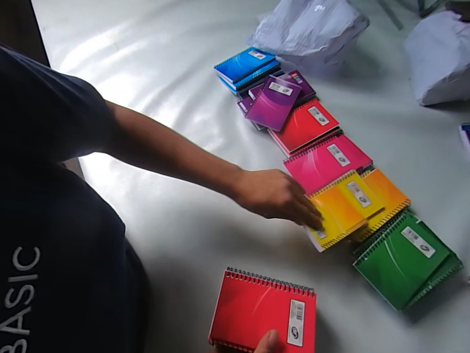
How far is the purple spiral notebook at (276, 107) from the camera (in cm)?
52.2
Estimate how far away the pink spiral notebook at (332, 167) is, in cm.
46.2
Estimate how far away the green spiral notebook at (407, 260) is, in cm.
37.2
